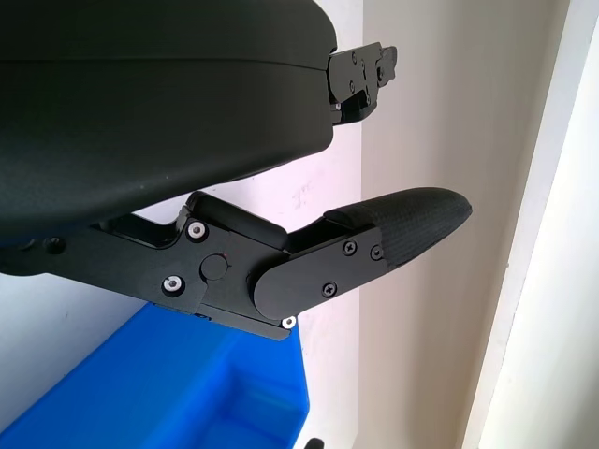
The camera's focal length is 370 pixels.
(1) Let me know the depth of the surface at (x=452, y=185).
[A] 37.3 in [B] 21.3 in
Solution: [B]
